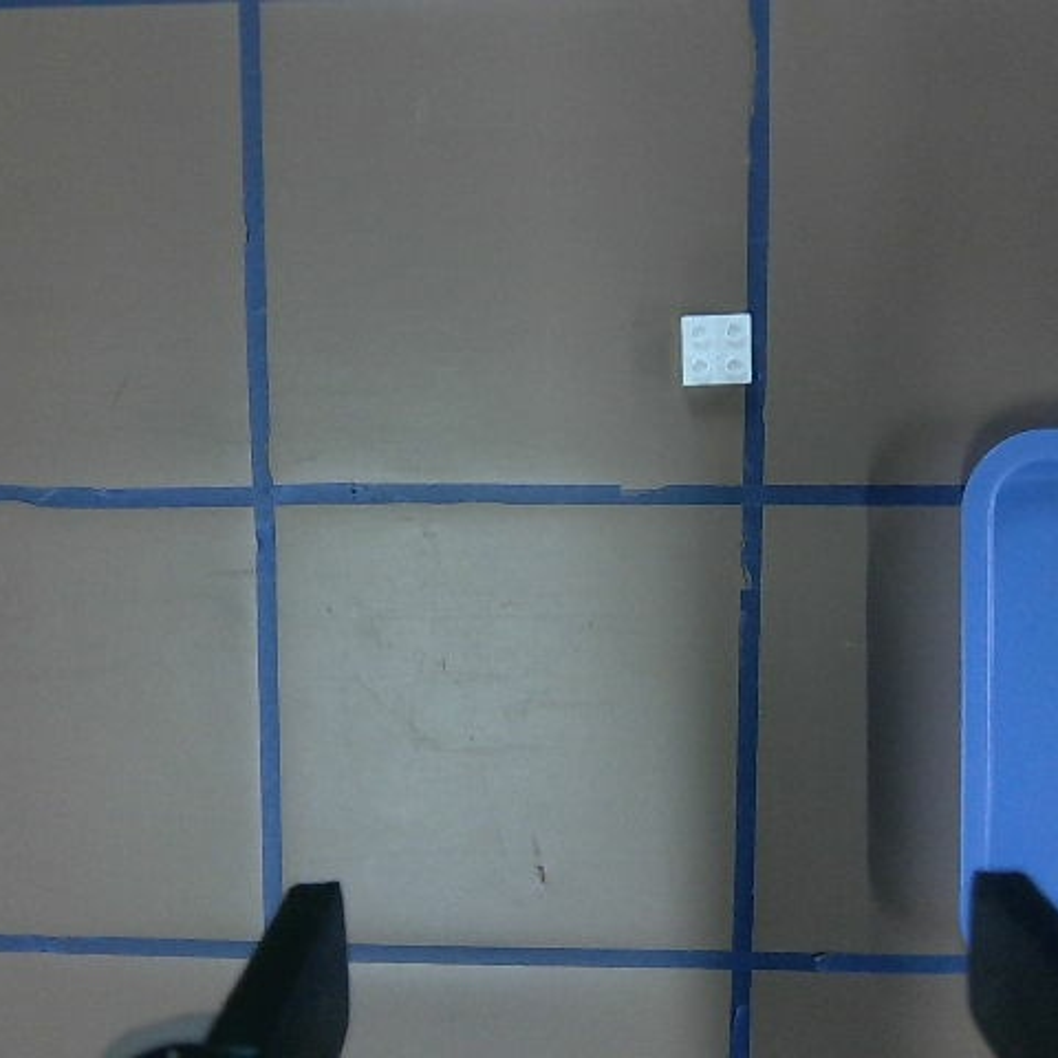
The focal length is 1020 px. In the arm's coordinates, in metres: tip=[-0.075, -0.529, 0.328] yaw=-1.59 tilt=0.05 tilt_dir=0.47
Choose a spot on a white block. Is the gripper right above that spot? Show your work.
White block: at (713, 340)
Where the gripper would land: (617, 599)
Gap right in the image ≈ 0.046 m
Gap up in the image ≈ 0.123 m
Image right, in the arm's axes = (cos(yaw), sin(yaw)) = (cos(-1.59), sin(-1.59)) = (-0.019, -1.000)
Image up, in the arm's axes = (-sin(yaw), cos(yaw)) = (1.000, -0.019)
Move = gap right * image right + gap up * image up = 0.046 * (-0.019, -1.000) + 0.123 * (1.000, -0.019) = (0.122, -0.048) m
New position = tip + move = (-0.075, -0.529) + (0.122, -0.048) = (0.047, -0.577) m
Distance to move = sqrt(0.122^2 + (-0.048)^2) = 0.131 m
Lined up (within 0.02 m)? 0.131 >= 0.02, so no
